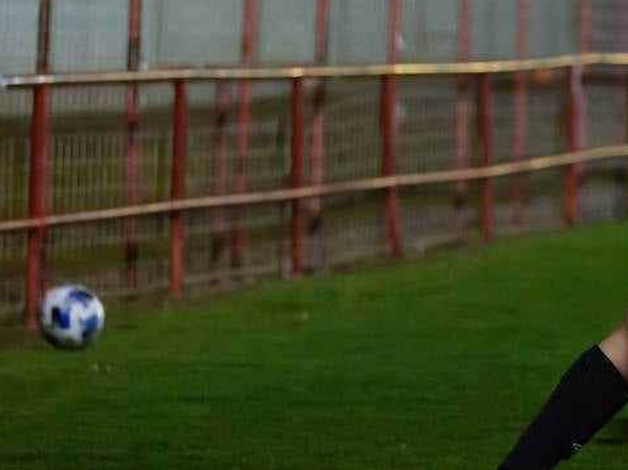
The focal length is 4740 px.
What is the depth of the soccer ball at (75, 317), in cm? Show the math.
Opposite edges: (37, 317), (105, 317)
Real size ≈ 26.2 cm
Apparent size = 105 − 37 = 68 px
Depth = focal length × real size / apparent size = 4740 × 26.2 / 68 = 1826.3 cm
